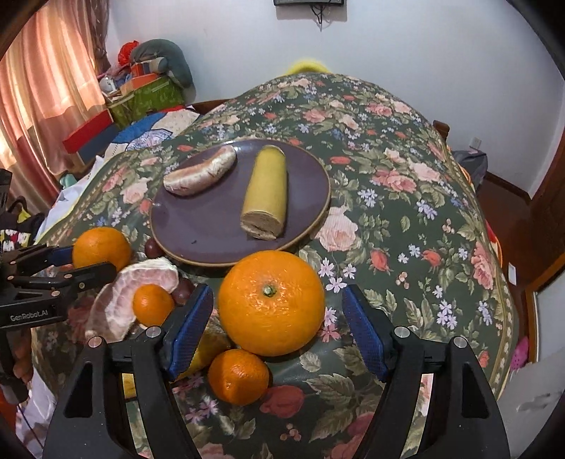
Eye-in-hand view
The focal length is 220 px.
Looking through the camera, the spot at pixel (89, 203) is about 27 cm away.
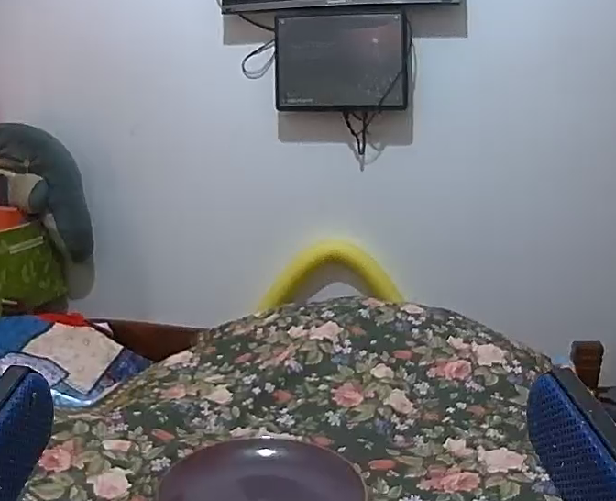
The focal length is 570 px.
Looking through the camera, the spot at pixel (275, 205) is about 178 cm away.
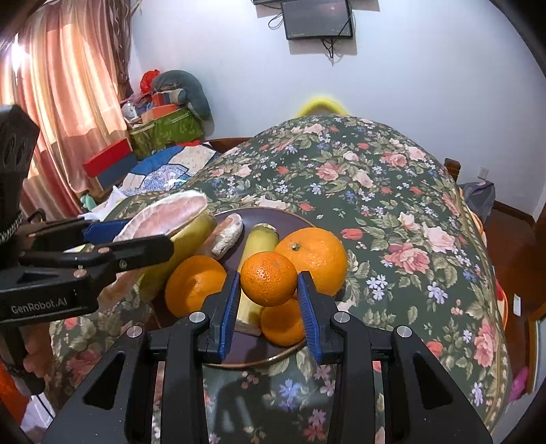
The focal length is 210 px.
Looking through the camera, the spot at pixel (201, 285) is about 16 cm away.
